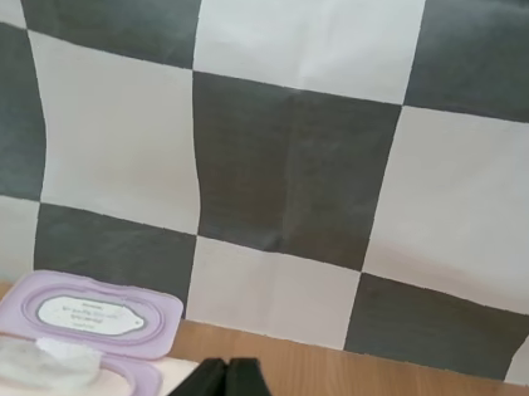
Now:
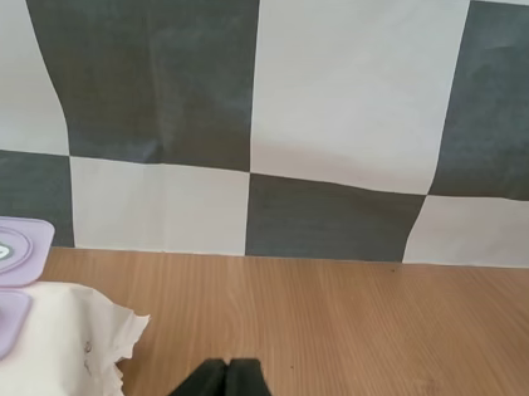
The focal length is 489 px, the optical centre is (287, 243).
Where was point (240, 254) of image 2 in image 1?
[339, 348]
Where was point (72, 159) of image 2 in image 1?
[198, 238]
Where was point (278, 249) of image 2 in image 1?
[377, 349]
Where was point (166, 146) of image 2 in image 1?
[286, 238]
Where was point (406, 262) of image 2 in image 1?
[508, 381]
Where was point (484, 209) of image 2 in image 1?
out of view
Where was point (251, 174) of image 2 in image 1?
[363, 273]
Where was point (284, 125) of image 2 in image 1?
[402, 232]
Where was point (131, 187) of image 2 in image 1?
[246, 271]
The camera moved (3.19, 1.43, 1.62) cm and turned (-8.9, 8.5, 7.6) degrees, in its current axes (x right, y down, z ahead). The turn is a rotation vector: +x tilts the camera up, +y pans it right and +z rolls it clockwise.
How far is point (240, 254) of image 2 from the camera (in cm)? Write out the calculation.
In image 1: (339, 348)
Lens distortion: small
With the camera's turn undone = (339, 348) rotated by (8.9, -8.5, -7.6) degrees = (274, 267)
Disparity in x = 274 - 240 = 34 px
Pixels from centre = 274 - 287 = -13 px
Depth = (focal length · move right - pixels from centre · move ahead) / disparity = (489 · 3.19 - (-13) · 1.62) / 34 = (1559.91 - (-21.06)) / 34 = 1580.97 / 34 = 46.5 cm
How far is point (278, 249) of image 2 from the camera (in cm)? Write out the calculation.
In image 1: (377, 349)
Lens distortion: small
With the camera's turn undone = (377, 349) rotated by (8.9, -8.5, -7.6) degrees = (310, 263)
Disparity in x = 310 - 278 = 32 px
Pixels from centre = 310 - 287 = 23 px
Depth = (focal length · move right - pixels from centre · move ahead) / disparity = (489 · 3.19 - 23 · 1.62) / 32 = (1559.91 - 37.26) / 32 = 1522.65 / 32 = 47.6 cm
